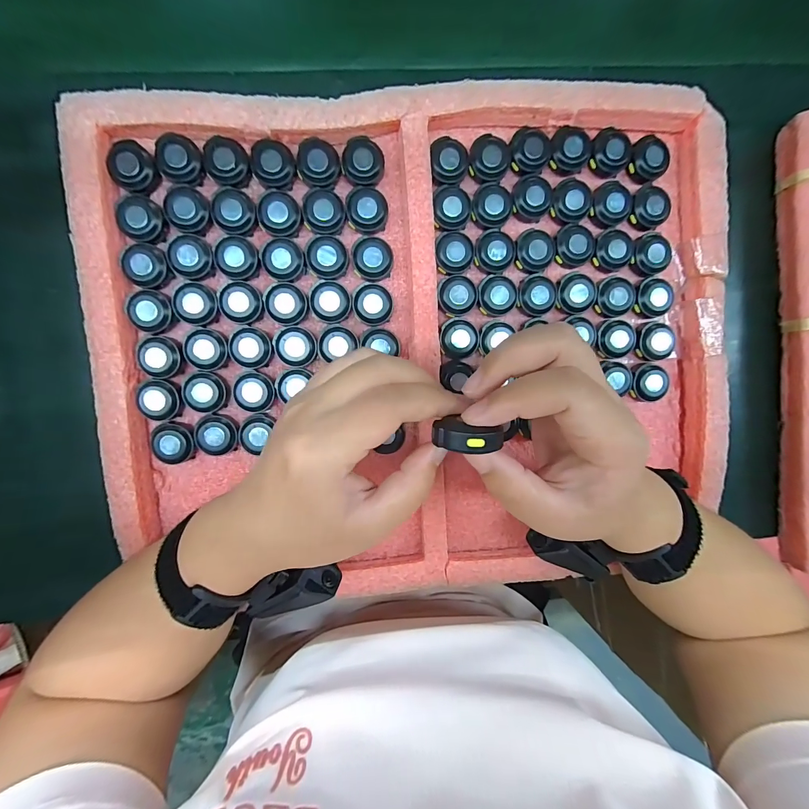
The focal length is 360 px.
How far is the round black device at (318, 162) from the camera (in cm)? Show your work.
Edge pixels: (318, 138), (318, 187)
Actual size ≈ 3.4 cm
Size in pixels = 187 − 138 = 49 px
Depth = focal length × actual size / size in pixels = 360 × 3.4 / 49 = 25.0 cm
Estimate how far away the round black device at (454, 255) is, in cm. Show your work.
Edge pixels: (454, 231), (454, 273)
Actual size ≈ 3.1 cm
Size in pixels = 273 − 231 = 42 px
Depth = focal length × actual size / size in pixels = 360 × 3.1 / 42 = 26.6 cm
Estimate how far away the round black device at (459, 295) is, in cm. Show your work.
Edge pixels: (457, 276), (457, 315)
Actual size ≈ 2.9 cm
Size in pixels = 315 − 276 = 39 px
Depth = focal length × actual size / size in pixels = 360 × 2.9 / 39 = 26.8 cm
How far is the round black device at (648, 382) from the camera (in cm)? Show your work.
Edge pixels: (632, 382), (670, 382)
Actual size ≈ 3.0 cm
Size in pixels = 670 − 632 = 38 px
Depth = focal length × actual size / size in pixels = 360 × 3.0 / 38 = 28.4 cm
